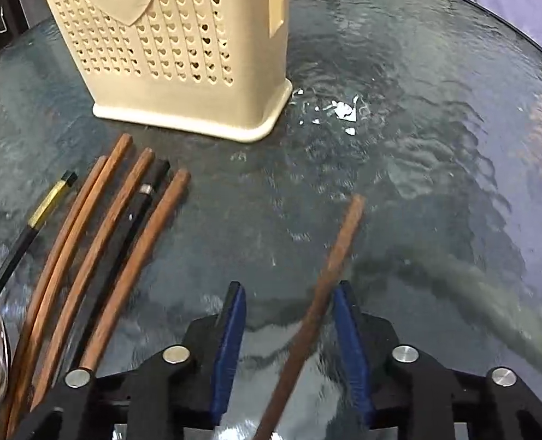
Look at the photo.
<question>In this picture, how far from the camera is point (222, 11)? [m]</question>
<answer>0.118 m</answer>
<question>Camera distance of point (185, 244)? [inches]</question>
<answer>5.9 in</answer>
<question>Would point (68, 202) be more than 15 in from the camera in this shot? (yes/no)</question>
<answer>no</answer>
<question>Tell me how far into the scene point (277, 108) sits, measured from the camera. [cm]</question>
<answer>18.9 cm</answer>
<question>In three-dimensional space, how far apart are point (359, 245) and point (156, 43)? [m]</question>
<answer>0.137 m</answer>
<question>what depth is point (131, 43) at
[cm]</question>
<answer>14.5 cm</answer>
